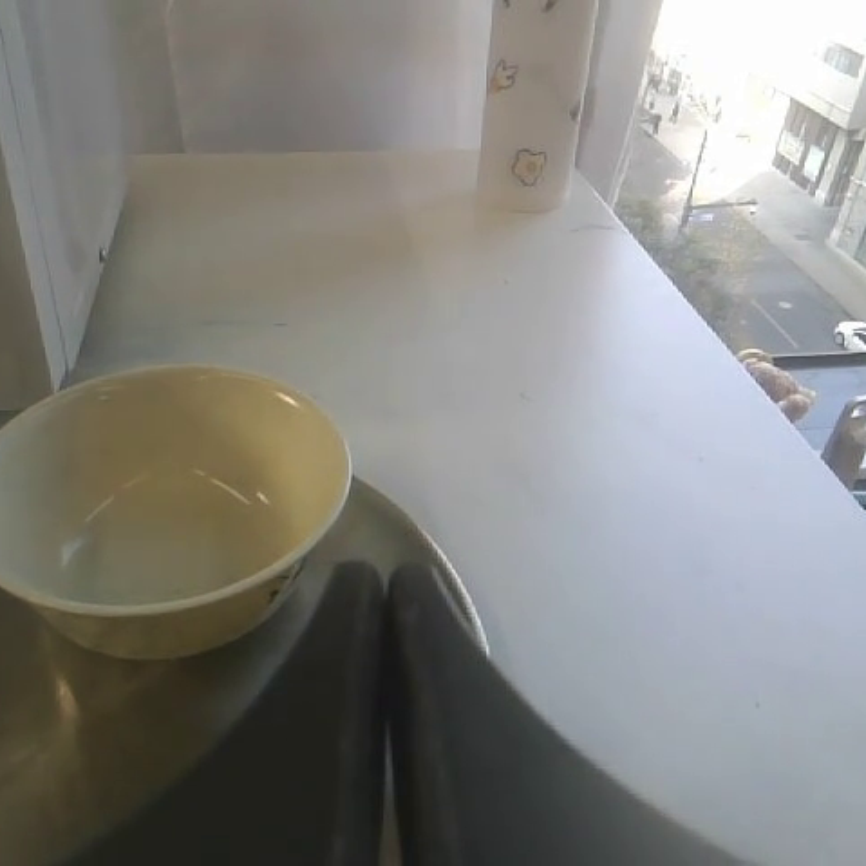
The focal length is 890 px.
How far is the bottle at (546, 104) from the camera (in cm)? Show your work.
True size ~ 6.3 cm
Edge pixels: (487, 98), (583, 108)
Size in the image = sqrt((583 - 487)**2 + (108 - 98)**2) = 97 px
Depth = focal length * true size / size in the image = 890 * 6.3 / 97 = 57.8 cm
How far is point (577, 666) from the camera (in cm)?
30.9
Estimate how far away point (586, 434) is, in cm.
42.2
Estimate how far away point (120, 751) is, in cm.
27.6
